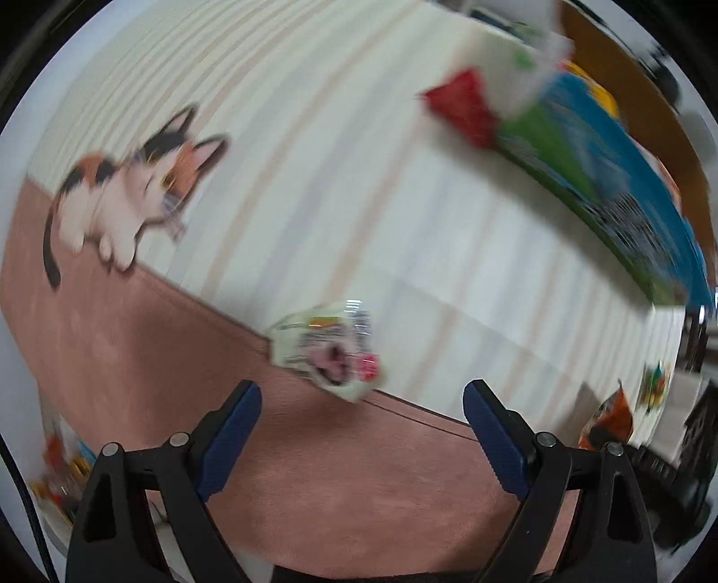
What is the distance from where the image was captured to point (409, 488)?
19.4 centimetres

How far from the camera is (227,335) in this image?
0.601 feet

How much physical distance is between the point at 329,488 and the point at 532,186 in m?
0.314

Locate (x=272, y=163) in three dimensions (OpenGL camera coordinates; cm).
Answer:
(-6.7, 10.6, -18.2)

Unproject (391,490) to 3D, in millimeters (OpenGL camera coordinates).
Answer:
(27, -158, -193)

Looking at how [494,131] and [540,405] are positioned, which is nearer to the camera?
[494,131]

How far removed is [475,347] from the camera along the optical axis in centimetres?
19.4

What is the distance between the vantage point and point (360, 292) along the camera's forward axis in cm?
18.7

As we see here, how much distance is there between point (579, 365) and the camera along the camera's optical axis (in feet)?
0.668

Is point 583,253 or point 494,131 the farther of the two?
point 583,253

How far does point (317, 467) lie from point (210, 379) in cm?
10.8

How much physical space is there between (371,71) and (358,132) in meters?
0.078

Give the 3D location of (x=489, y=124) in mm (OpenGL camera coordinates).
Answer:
(103, 142, -168)

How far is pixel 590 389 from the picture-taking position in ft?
0.675

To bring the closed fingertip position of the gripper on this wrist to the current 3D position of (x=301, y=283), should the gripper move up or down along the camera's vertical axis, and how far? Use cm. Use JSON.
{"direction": "up", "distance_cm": 4.8}

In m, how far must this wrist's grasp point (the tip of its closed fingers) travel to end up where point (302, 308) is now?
0.074

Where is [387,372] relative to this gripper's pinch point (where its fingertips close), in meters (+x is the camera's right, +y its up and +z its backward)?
(0.020, -0.014, -0.059)

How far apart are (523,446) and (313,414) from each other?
15.4 cm

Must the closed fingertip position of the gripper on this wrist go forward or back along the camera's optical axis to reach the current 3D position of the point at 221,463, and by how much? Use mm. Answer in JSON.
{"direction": "back", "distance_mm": 66}

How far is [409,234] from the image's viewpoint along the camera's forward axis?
0.189 metres

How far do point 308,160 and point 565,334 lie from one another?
26.5 cm

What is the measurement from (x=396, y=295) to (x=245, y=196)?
0.133 m

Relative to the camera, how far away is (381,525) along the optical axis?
0.193 metres

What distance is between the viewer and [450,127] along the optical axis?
191mm
